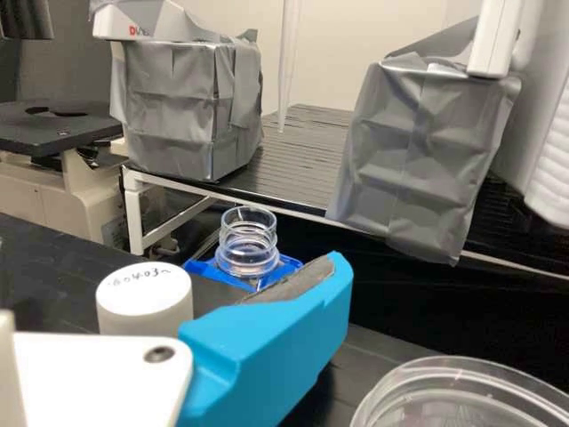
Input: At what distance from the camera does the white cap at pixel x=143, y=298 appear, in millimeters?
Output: 162 mm
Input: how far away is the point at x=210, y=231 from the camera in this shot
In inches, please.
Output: 21.8 in
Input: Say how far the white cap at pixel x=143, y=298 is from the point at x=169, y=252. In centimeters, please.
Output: 33.4 cm
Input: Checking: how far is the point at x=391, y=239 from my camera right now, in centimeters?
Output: 27.4 cm
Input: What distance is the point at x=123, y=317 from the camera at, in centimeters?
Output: 15.3 cm
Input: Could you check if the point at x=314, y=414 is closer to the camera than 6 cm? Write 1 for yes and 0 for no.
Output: 0
